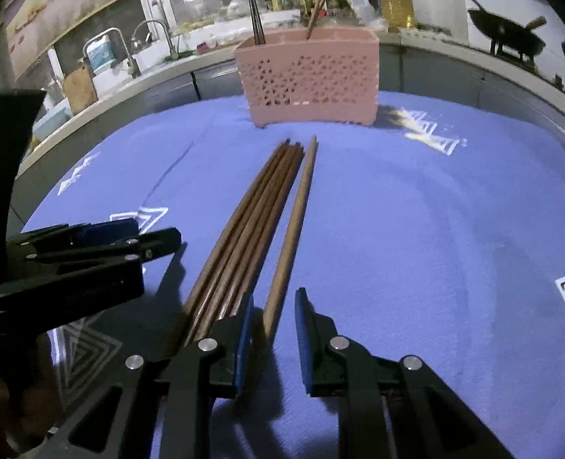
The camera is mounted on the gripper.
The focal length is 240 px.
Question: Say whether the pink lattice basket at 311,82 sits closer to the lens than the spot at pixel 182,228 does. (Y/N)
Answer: N

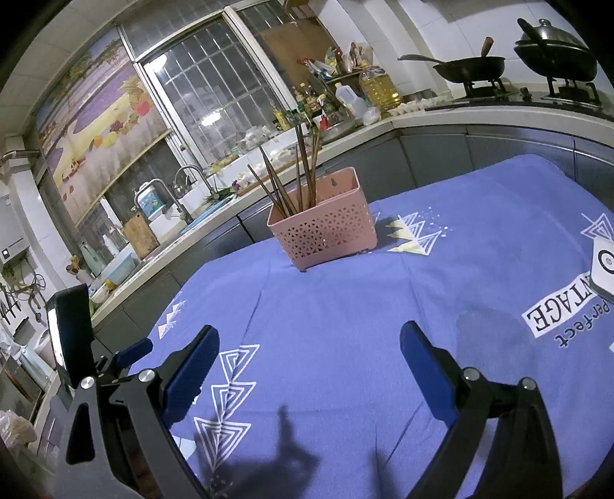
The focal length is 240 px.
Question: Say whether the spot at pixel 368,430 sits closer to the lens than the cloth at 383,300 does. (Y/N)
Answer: Y

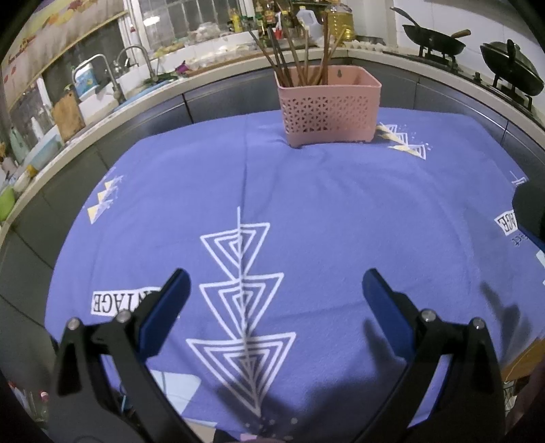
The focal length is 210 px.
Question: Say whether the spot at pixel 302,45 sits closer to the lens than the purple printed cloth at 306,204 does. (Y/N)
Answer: N

